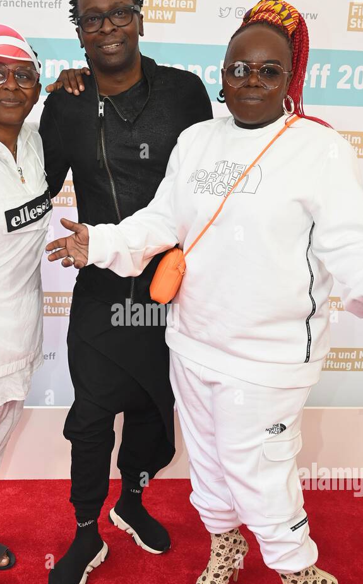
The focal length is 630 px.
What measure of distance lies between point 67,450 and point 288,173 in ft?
5.79

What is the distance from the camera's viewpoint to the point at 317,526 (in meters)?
2.59

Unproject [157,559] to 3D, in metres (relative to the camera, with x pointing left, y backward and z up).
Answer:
(0.09, -2.28, -0.99)

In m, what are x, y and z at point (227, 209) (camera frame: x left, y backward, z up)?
(-0.12, -1.66, 0.21)

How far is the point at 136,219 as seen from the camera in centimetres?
182

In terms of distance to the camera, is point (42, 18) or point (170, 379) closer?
point (170, 379)

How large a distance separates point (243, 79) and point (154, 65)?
1.42 ft

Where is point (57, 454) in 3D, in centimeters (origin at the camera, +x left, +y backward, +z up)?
(57, -283, -75)

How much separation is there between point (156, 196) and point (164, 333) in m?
0.45

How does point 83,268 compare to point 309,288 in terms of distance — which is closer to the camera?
point 309,288

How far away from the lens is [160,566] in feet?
7.37

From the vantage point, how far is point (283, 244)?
1.63 metres

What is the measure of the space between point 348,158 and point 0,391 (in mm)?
1161

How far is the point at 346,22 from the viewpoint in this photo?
2847mm

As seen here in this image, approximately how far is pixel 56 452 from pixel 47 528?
44 centimetres

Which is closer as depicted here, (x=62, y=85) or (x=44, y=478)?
(x=62, y=85)

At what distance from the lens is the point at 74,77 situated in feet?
6.41

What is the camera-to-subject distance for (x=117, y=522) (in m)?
2.45

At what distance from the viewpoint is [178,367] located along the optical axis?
6.13ft

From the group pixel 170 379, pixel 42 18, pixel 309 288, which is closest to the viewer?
pixel 309 288

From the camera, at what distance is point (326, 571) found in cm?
228

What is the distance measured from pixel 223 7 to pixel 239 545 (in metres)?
2.15

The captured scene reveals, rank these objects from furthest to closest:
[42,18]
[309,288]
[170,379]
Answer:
[42,18] → [170,379] → [309,288]
